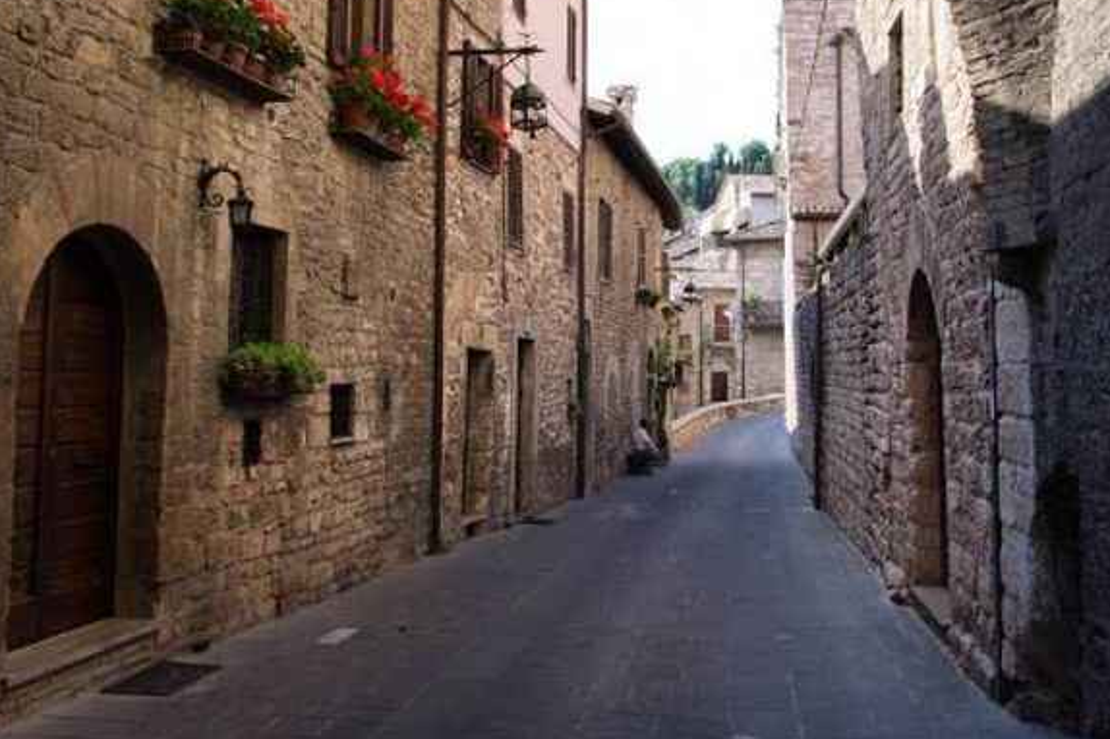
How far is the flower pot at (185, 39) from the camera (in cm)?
659.0
